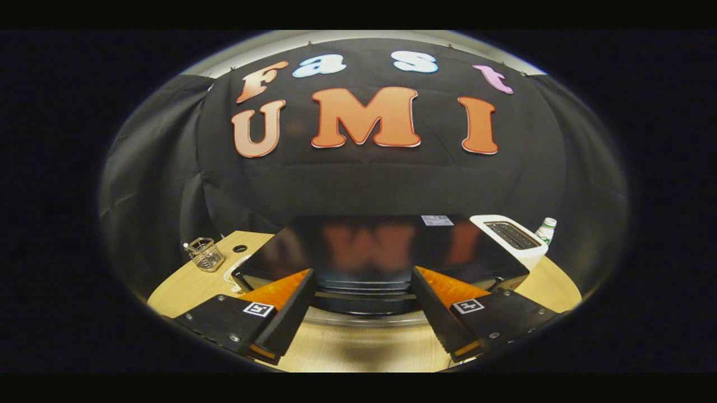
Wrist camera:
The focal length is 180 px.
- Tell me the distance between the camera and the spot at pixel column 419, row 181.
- about 64.0 cm
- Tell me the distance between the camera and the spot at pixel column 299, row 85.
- about 55.5 cm
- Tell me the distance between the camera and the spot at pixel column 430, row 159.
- about 60.8 cm
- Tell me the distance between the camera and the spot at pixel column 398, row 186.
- about 65.6 cm
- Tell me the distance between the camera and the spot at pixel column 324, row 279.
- about 17.2 cm
